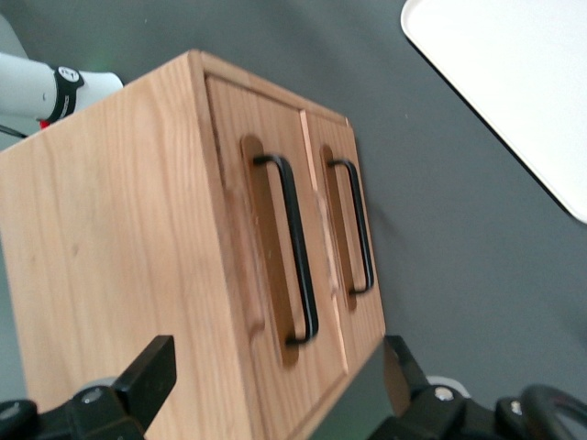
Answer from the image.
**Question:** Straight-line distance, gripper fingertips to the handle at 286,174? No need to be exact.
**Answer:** 167 mm

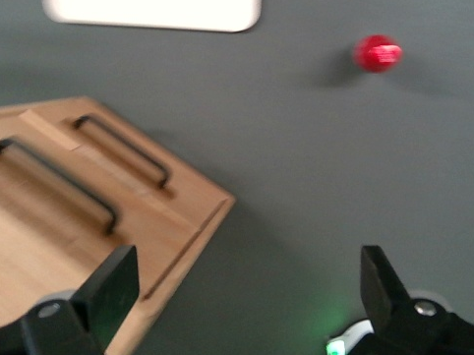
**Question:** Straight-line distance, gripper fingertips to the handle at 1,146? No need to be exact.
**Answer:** 429 mm

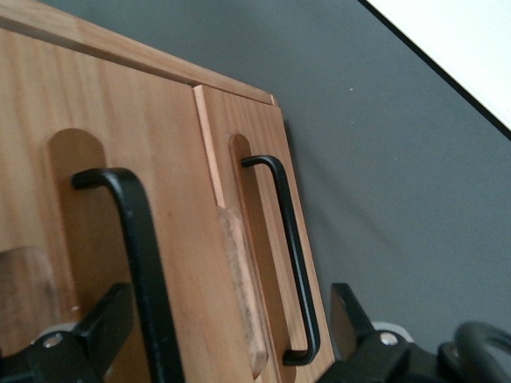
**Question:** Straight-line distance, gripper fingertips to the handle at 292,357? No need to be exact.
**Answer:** 153 mm

